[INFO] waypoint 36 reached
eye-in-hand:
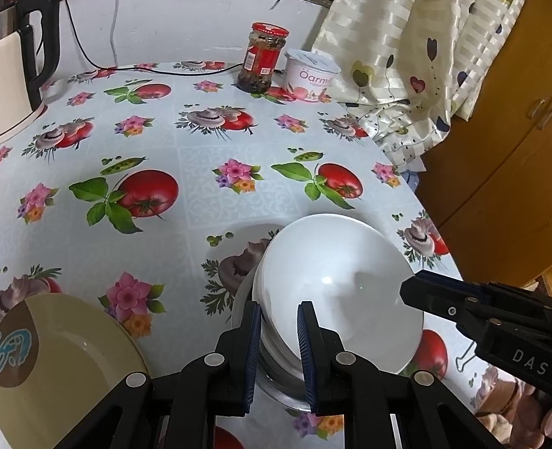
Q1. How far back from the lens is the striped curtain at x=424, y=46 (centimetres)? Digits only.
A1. 46.4

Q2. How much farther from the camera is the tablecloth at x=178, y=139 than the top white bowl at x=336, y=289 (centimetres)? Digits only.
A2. 13.1

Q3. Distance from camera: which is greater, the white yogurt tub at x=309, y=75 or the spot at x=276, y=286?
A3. white yogurt tub at x=309, y=75

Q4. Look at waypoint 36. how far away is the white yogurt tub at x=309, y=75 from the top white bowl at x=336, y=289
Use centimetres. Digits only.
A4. 41.4

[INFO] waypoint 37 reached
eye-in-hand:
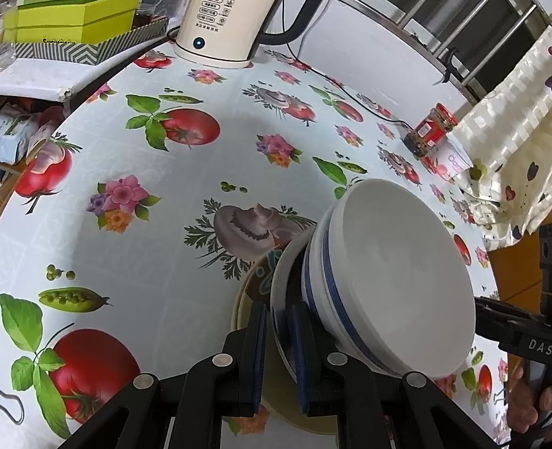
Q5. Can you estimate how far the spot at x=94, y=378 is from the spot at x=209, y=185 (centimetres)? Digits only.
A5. 18.0

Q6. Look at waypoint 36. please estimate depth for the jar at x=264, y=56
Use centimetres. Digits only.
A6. 38.0

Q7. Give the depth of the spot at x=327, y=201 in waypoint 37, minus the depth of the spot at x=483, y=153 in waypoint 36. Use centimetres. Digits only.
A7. -41.6

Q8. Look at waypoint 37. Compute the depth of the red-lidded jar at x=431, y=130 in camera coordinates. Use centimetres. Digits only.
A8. 46.5

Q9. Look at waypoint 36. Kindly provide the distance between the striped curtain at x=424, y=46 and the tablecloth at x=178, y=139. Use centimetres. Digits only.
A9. 63.9

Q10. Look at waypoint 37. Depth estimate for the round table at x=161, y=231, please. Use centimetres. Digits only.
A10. 18.3

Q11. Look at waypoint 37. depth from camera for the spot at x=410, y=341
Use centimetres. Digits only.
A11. 9.6

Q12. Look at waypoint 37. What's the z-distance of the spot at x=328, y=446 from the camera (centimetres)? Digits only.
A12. 13.9

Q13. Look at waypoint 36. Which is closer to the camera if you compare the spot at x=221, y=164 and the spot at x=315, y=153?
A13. spot at x=221, y=164

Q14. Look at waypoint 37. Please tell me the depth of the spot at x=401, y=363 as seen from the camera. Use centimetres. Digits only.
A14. 8.2

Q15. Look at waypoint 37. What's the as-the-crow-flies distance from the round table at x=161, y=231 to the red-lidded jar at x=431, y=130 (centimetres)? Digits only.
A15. 55.4

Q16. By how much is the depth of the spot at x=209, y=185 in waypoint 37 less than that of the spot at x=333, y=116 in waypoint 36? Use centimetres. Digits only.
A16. 24.5

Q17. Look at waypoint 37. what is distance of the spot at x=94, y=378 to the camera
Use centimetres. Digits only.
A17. 10.9

